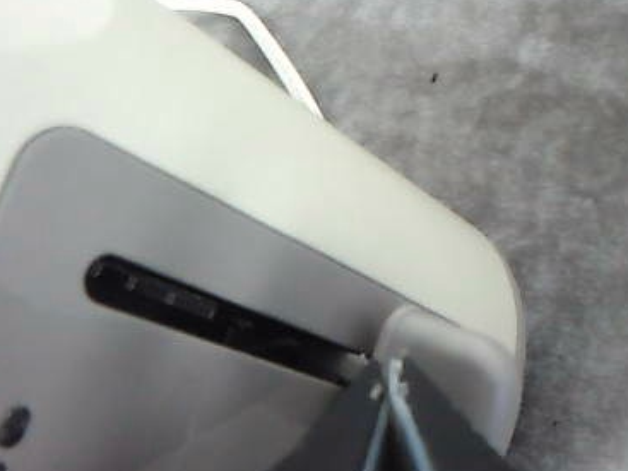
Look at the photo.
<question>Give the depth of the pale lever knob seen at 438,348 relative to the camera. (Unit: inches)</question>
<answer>I'd say 6.2 inches.</answer>
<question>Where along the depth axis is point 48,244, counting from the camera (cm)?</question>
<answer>10.8 centimetres or so.</answer>
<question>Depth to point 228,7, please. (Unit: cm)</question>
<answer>37.5 centimetres or so.</answer>
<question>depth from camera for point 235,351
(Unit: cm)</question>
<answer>13.1 centimetres.</answer>
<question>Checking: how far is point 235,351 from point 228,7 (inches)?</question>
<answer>My estimate is 10.9 inches.</answer>
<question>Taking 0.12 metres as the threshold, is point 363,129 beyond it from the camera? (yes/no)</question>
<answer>Yes</answer>
